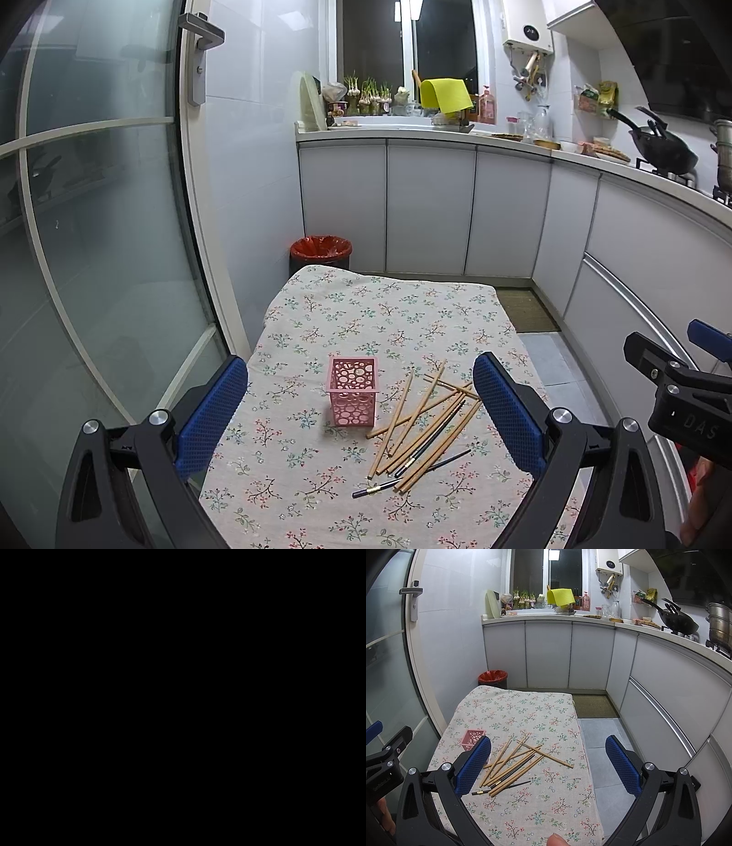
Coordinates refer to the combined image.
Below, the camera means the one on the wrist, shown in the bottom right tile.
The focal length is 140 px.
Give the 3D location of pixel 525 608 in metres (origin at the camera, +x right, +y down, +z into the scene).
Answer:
(-0.285, -1.108, 1.460)

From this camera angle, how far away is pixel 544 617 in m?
1.029

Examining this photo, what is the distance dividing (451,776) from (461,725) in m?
0.632

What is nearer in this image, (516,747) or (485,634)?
(516,747)

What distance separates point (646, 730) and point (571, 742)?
1.692 feet

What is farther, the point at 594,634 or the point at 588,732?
the point at 594,634

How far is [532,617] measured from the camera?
102.7 centimetres

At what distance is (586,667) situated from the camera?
4.173 ft

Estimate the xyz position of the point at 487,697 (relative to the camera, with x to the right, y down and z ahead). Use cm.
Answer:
(-35.8, -0.1, 75.9)

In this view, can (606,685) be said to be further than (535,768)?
Yes

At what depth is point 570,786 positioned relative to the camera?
14.37 inches

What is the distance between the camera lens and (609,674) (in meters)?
1.272

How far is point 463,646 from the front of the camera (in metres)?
0.829

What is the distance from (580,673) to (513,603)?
1.208 metres

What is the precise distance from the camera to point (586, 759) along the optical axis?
453 millimetres

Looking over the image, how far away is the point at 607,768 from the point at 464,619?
1.390 meters

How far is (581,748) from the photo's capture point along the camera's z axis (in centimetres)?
49.3
